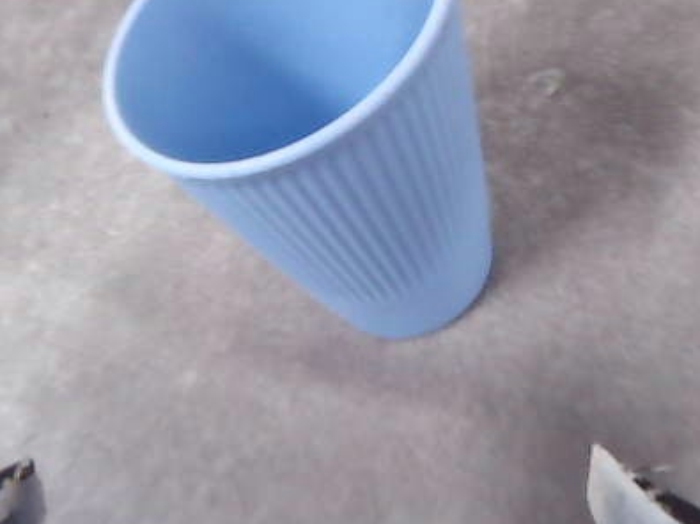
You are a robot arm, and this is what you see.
**Question:** What's the left-right, up-down, front-back correction to get the jaws on the cup in meters? Roughly is fine.
**Answer:** 0.01 metres to the left; 0.06 metres up; 0.13 metres forward.

